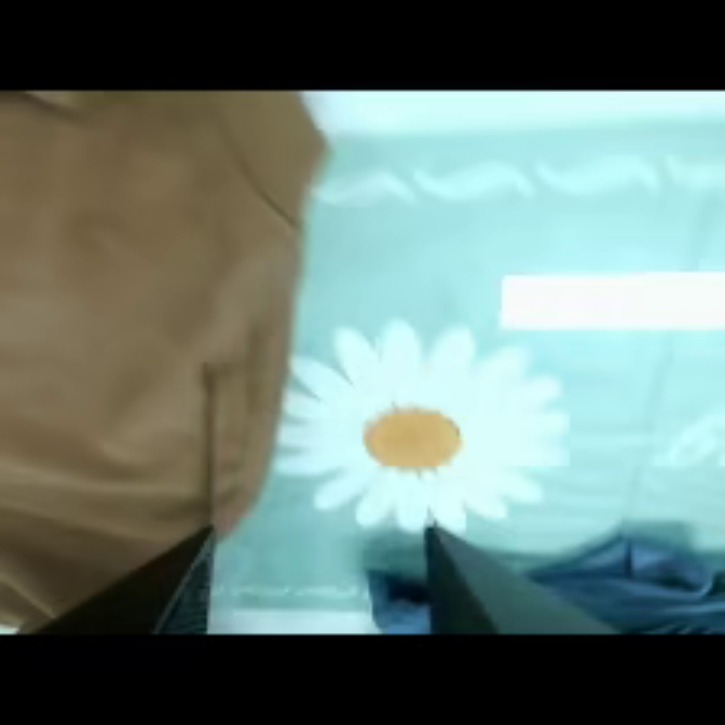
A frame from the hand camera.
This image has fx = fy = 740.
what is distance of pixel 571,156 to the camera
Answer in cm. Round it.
23 cm
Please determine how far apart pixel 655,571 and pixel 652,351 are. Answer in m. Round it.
0.13 m
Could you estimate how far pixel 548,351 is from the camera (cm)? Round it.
28 cm
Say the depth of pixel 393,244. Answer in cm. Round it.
26 cm
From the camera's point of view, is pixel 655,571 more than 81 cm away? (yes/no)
no
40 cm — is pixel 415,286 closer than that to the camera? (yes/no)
yes
